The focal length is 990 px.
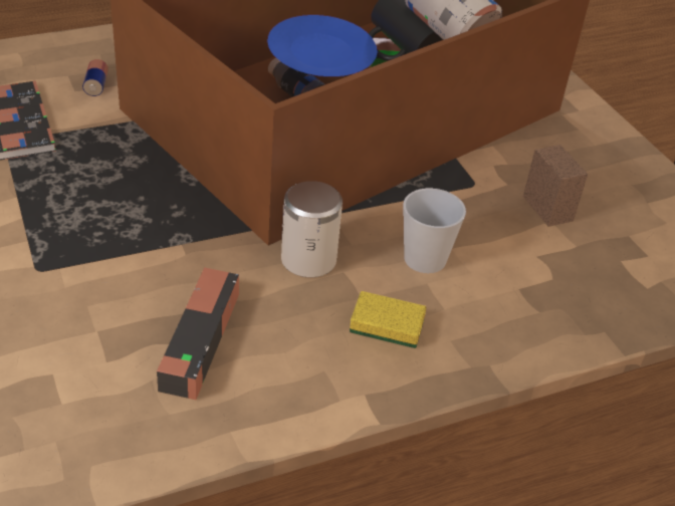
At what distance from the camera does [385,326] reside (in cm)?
121.0

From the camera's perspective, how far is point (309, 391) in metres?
1.156

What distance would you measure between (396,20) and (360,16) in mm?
260

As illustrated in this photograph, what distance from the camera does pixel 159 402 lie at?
1.125 m

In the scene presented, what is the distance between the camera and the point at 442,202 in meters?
1.321

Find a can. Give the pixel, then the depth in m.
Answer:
(310, 229), 1.239 m

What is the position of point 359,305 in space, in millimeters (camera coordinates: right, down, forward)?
(27, 66, 1233)

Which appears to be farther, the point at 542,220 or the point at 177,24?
the point at 177,24

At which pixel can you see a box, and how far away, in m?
[198,334], 1.157 m

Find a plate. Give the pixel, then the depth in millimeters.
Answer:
[321,45], 1558 millimeters

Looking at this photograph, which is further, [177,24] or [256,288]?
[177,24]

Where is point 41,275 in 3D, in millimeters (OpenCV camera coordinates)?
(-383, 29, 1264)

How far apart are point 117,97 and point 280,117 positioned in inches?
18.75

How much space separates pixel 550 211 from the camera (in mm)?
1402

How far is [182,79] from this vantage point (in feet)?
4.437

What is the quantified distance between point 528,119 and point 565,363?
0.518m

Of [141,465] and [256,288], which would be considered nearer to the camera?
[141,465]

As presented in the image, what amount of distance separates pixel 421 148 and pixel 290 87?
0.869 ft

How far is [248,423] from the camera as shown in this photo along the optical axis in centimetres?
111.3

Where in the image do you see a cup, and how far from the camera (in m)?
(428,240), 1.275 m

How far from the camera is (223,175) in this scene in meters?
1.365
